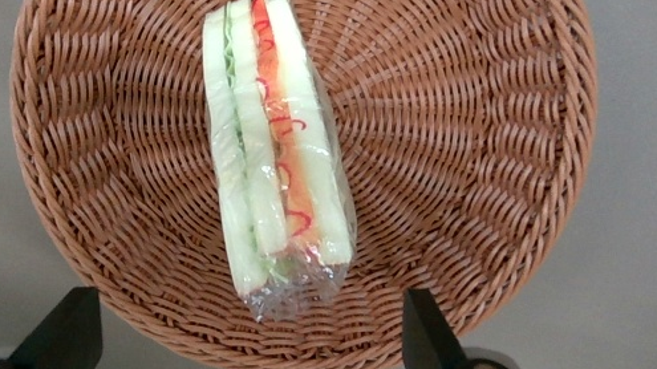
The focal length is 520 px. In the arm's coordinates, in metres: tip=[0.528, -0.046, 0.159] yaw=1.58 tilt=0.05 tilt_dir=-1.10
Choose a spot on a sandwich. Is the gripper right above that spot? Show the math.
Sandwich: at (271, 151)
Where the gripper would land: (264, 254)
Error right in the picture: about 0.001 m
Error up in the picture: about 0.035 m
Picture right, in the arm's axes = (cos(yaw), sin(yaw)) = (cos(1.58), sin(1.58)) = (-0.009, 1.000)
Picture up, in the arm's axes = (-sin(yaw), cos(yaw)) = (-1.000, -0.009)
Move = error right * picture right + error up * picture up = 0.001 * (-0.009, 1.000) + 0.035 * (-1.000, -0.009) = (-0.035, 0.001) m
Goal = tip + move = (0.528, -0.046) + (-0.035, 0.001) = (0.493, -0.045) m
Length of the move = sqrt((-0.035)^2 + 0.001^2) = 0.035 m
Lined up (within 0.02 m)? 0.035 >= 0.02, so no
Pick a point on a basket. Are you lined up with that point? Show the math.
Basket: at (503, 5)
Where the gripper would land: (264, 254)
Error right in the picture: about 0.117 m
Error up in the picture: about 0.095 m
Picture right, in the arm's axes = (cos(yaw), sin(yaw)) = (cos(1.58), sin(1.58)) = (-0.009, 1.000)
Picture up, in the arm's axes = (-sin(yaw), cos(yaw)) = (-1.000, -0.009)
Move = error right * picture right + error up * picture up = 0.117 * (-0.009, 1.000) + 0.095 * (-1.000, -0.009) = (-0.096, 0.116) m
Goal = tip + move = (0.528, -0.046) + (-0.096, 0.116) = (0.432, 0.070) m
Length of the move = sqrt((-0.096)^2 + 0.116^2) = 0.151 m
Lined up (within 0.02 m)? 0.151 >= 0.02, so no
